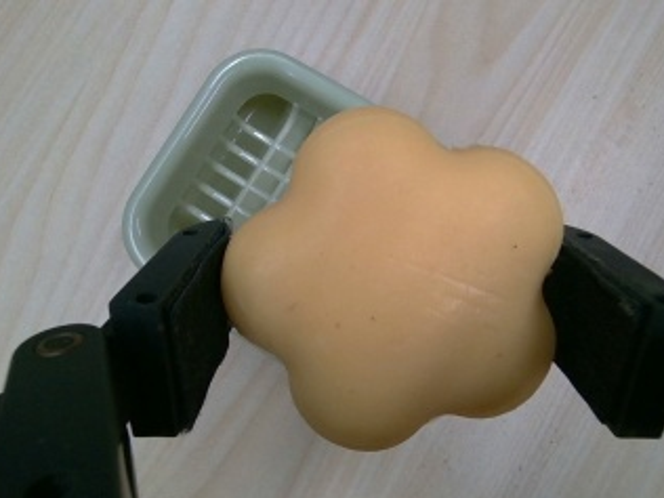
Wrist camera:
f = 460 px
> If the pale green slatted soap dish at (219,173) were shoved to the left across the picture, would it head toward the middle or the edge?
the edge
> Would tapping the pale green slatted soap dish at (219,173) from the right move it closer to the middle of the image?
no
